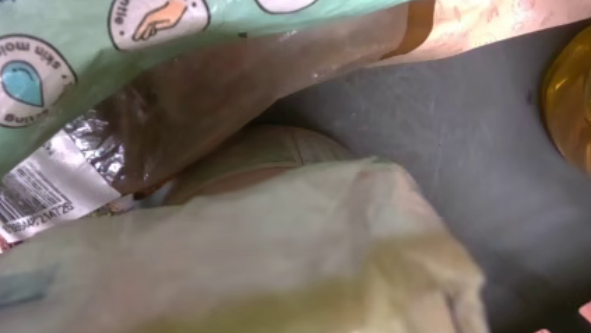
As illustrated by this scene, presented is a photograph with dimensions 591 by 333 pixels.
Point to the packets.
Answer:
(173,326)

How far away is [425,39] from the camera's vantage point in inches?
4.28

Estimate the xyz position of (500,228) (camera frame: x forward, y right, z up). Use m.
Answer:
(0.151, 0.067, -0.021)

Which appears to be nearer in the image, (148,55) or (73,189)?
(148,55)

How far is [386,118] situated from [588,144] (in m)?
0.053

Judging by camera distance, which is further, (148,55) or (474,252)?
(474,252)

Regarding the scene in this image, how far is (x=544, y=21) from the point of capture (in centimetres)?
11.8

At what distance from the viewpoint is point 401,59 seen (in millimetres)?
116

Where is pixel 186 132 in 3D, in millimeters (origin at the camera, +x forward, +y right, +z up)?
(107, -26, 8)

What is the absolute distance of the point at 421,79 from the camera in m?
0.135

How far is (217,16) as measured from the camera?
62 millimetres

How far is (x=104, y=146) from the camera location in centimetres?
9.8

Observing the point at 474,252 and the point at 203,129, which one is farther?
the point at 474,252

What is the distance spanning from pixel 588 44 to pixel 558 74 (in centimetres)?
1.0

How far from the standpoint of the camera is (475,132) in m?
0.141

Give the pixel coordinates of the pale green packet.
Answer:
(242,314)

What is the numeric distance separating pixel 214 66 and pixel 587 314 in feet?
0.430

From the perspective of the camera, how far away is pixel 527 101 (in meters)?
0.139
